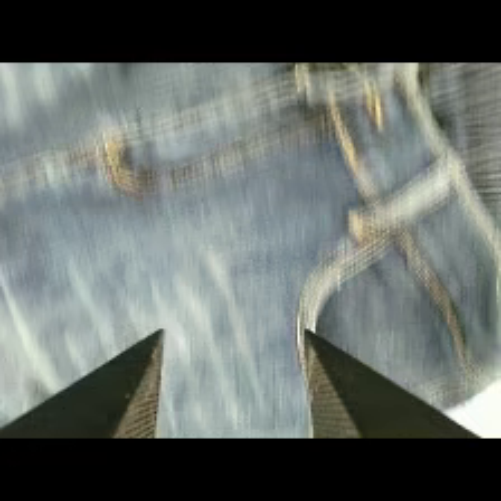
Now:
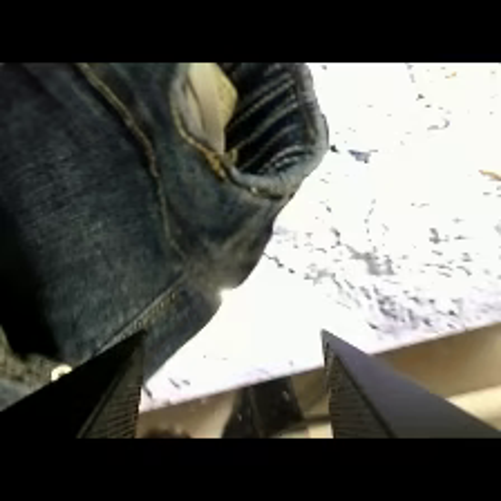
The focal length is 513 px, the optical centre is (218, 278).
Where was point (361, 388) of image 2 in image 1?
on the gripper
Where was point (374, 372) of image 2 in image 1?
on the gripper
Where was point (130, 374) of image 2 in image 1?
on the gripper
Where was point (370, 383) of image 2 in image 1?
on the gripper
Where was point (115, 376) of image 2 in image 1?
on the gripper
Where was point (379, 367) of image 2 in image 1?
on the gripper
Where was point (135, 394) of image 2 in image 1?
on the gripper
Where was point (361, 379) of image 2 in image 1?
on the gripper
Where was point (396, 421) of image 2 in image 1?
on the gripper
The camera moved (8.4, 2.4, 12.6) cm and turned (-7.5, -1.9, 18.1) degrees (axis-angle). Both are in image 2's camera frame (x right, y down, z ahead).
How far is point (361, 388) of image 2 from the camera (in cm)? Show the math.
In image 1: it moves with the camera, so can't triangulate
Depth ≈ 12.8 cm
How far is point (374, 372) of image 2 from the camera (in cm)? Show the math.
In image 1: it moves with the camera, so can't triangulate
Depth ≈ 13.3 cm
